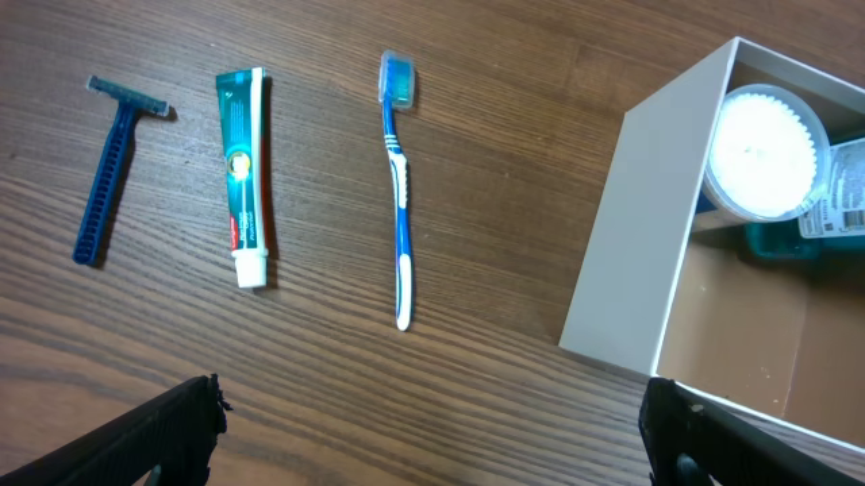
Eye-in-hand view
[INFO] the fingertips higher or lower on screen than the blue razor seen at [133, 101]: lower
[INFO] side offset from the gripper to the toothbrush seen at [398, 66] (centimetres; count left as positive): 2
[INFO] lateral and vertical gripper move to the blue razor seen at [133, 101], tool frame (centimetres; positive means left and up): (19, 3)
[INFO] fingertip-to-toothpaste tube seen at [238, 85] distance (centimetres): 27
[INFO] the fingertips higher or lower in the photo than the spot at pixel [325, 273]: lower
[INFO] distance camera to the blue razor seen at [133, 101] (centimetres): 28
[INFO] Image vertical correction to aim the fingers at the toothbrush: up
